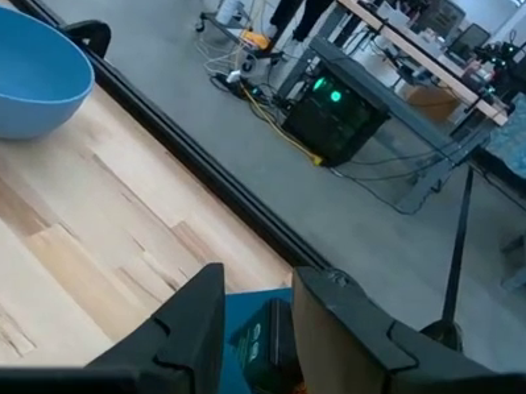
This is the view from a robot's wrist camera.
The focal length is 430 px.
Across and up/down, how far is the blue bowl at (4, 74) from where the TCP is pointing?
Options: left 23.3 cm, then up 3.4 cm | left 23.3 cm, then down 3.4 cm | right 23.3 cm, then down 3.4 cm | right 23.3 cm, then up 3.4 cm
Answer:
left 23.3 cm, then up 3.4 cm
Still short of the blue bowl after the jaws advance 20 cm straight ahead?
Options: Yes | No
Answer:
Yes
